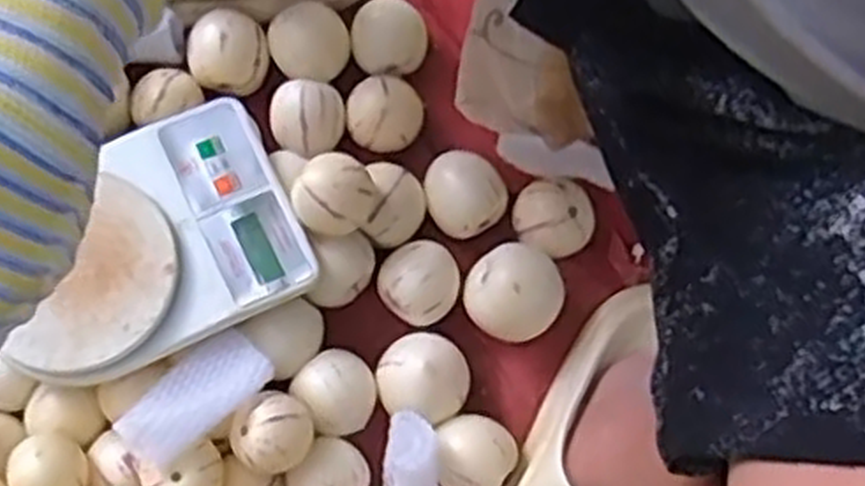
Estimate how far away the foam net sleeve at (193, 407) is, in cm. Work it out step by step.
Edge pixels: (128, 454), (255, 344)
Real span ≈ 11.0 cm
Span in pixels = √((255 - 128)² + (454 - 344)²) = 168 px
Focal length ≈ 990 px
Depth = focal length × real span / span in pixels = 990 × 11.0 / 168 = 64.8 cm
